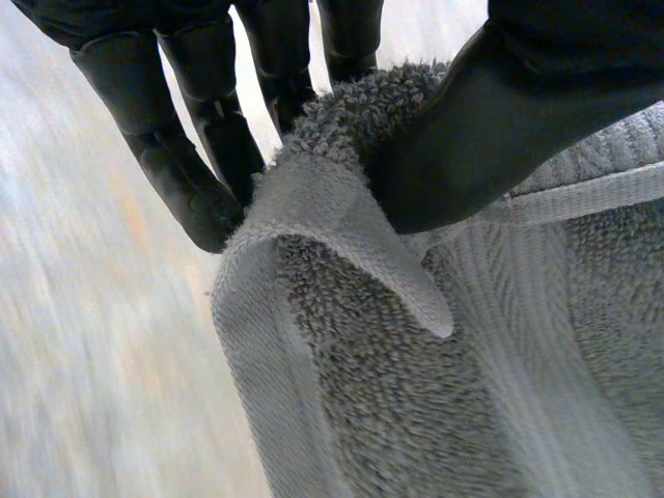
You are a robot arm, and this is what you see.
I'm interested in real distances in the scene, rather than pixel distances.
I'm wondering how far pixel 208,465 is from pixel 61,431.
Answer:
Straight line: 15.8 centimetres.
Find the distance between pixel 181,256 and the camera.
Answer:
Somewhere near 47.8 centimetres.
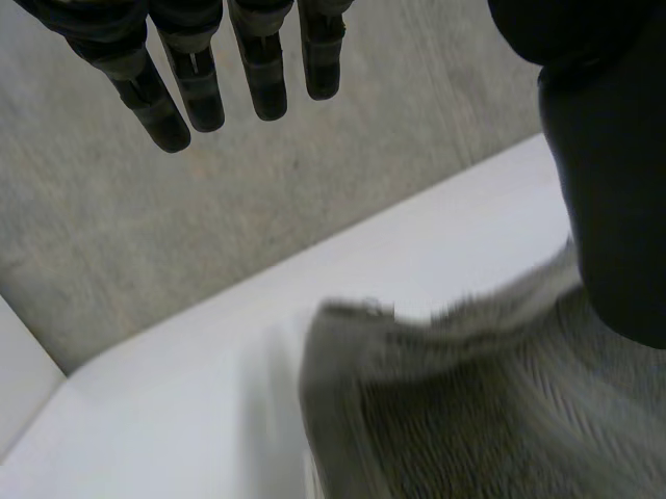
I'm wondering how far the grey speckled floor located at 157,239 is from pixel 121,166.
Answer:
Straight line: 9.0 centimetres.
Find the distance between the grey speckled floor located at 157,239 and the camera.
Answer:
Somewhere near 48.2 centimetres.
